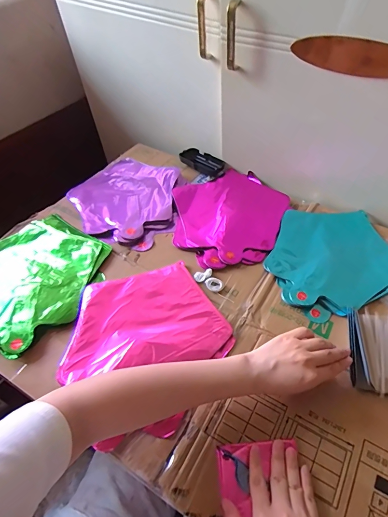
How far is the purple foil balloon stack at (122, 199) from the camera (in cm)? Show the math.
Endpoints: (65, 197), (172, 197)
Actual size ≈ 22.4 cm
Size in the image = 172 - 65 = 107 px
Focal length ≈ 330 px
Depth = focal length · actual size / size in the image = 330 · 22.4 / 107 = 69.1 cm
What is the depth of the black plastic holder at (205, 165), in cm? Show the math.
Endpoints: (181, 152), (223, 173)
Actual size ≈ 10.9 cm
Size in the image = √((223 - 181)² + (173 - 152)²) = 47 px
Depth = focal length · actual size / size in the image = 330 · 10.9 / 47 = 76.5 cm
